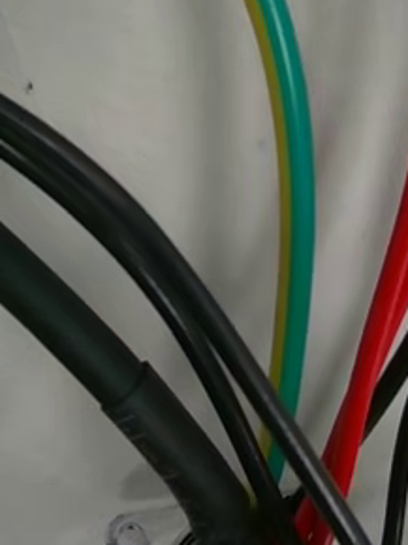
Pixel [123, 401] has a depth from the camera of 7 centimetres.
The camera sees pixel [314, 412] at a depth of 11 centimetres.
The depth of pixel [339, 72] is 8 centimetres.
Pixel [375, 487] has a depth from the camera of 12 centimetres.
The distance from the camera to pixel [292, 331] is 9 centimetres.
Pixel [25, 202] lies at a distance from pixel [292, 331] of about 4 centimetres.
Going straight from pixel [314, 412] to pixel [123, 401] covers 4 centimetres.
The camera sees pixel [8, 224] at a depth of 9 centimetres.
